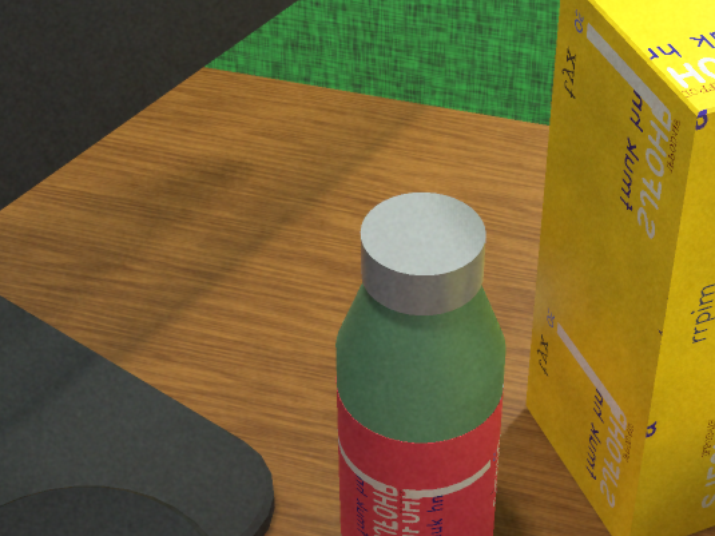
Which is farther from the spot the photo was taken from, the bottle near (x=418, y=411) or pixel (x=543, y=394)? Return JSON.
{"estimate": "pixel (x=543, y=394)"}
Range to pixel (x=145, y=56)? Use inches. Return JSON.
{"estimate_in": 18.3}
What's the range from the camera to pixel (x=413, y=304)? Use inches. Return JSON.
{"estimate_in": 14.9}
